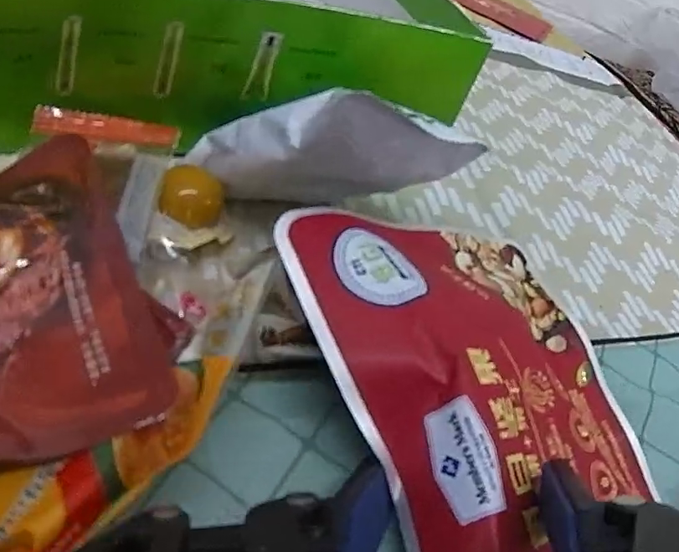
- what is distance of the surface at (87, 111) to the camera
Reply in plain English.
- The distance from the camera to the surface at (87, 111) comes out to 21.4 centimetres.
- When you look at this photo, can you tell me which of the two, the surface at (135, 318) or the surface at (364, 0), is positioned farther away from the camera that took it? Reply in plain English.
- Checking the surface at (135, 318) against the surface at (364, 0), the farther from the camera turns out to be the surface at (364, 0).
- Estimate the camera's range to the surface at (107, 260). Reply in plain English.
- From the lens, the surface at (107, 260) is about 14.6 centimetres away.
- how far away is the surface at (429, 164) from the camera in this shot
Reply in plain English.
- The distance from the camera to the surface at (429, 164) is 20.7 centimetres.
- How far from the camera would you say the surface at (450, 254) is? Reply in plain English.
- The distance between the lens and the surface at (450, 254) is 19.5 centimetres.
- The surface at (463, 531) is how far from the camera? Reply in plain English.
- In camera coordinates, the surface at (463, 531) has a depth of 13.6 centimetres.
